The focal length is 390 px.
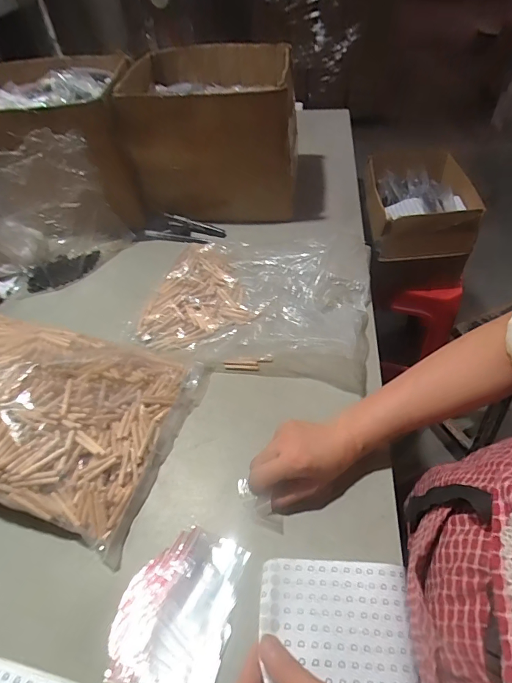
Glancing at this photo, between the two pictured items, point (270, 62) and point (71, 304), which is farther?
point (270, 62)

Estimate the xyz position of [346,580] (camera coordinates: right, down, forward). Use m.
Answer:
(0.087, 0.231, 0.375)

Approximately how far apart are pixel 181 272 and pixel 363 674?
0.590 meters

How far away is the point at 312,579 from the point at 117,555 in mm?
207

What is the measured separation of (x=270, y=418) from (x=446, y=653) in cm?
29.3

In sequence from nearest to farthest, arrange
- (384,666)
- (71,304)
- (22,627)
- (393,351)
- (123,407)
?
(384,666)
(22,627)
(123,407)
(71,304)
(393,351)

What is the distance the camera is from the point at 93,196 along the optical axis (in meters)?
0.733

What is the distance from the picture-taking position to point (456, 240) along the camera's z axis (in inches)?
38.58

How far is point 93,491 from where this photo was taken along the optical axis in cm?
41.9

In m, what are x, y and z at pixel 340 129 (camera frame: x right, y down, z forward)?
(0.285, -0.714, 1.302)

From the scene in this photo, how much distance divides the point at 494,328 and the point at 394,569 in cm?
26.6

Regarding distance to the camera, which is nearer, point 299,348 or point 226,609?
point 226,609

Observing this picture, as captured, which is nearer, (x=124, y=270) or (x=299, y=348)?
(x=299, y=348)

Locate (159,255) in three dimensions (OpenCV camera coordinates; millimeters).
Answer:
(-188, -167, 752)

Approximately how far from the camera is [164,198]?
829 millimetres

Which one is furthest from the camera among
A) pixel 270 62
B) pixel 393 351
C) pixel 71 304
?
pixel 393 351

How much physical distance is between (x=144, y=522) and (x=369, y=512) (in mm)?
255

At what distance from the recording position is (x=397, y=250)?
100.3 centimetres

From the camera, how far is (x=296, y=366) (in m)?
0.560

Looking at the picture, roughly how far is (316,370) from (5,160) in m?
0.637

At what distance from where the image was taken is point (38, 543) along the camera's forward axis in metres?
0.430

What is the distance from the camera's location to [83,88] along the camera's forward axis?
803 millimetres

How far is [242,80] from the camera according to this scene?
0.966m
